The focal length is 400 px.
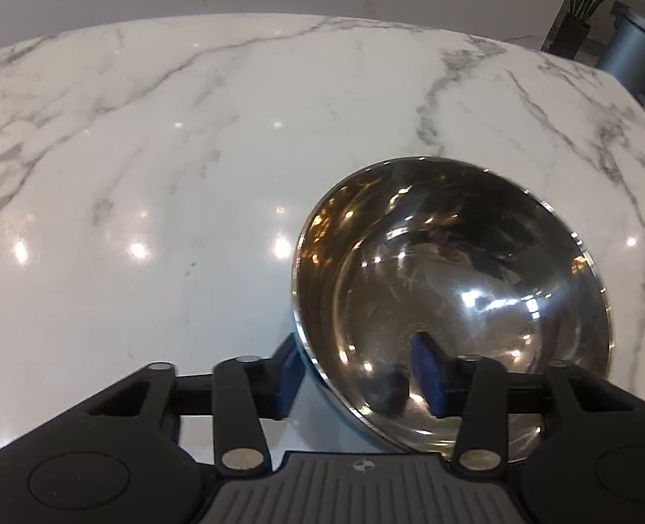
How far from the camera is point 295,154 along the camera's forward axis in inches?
10.23

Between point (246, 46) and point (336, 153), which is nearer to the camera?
point (336, 153)

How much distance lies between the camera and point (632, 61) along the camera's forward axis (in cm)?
114.2

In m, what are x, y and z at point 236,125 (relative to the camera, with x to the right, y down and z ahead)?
(-0.062, -0.096, 0.270)

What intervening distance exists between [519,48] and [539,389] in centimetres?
50.5

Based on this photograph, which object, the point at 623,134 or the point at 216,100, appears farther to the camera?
the point at 623,134

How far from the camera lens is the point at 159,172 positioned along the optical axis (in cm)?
24.0

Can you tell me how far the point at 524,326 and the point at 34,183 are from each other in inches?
12.13

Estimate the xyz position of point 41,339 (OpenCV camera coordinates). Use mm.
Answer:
(-149, 42, 172)

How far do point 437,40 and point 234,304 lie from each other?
0.377 meters

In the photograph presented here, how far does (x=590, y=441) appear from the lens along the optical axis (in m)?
0.056

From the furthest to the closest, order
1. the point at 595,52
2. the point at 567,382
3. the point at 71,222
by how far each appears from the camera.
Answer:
the point at 595,52
the point at 71,222
the point at 567,382

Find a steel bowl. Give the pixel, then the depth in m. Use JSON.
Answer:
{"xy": [454, 297], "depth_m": 0.170}

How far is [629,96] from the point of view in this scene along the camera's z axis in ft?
1.427

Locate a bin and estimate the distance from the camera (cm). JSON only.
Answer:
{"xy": [635, 48], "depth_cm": 109.8}

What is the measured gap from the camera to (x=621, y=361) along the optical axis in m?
0.201

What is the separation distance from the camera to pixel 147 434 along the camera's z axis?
2.63 inches

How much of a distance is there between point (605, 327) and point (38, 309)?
0.276m

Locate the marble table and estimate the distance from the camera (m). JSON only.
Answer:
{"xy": [138, 156], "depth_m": 0.244}

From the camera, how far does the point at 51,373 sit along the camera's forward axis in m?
0.164
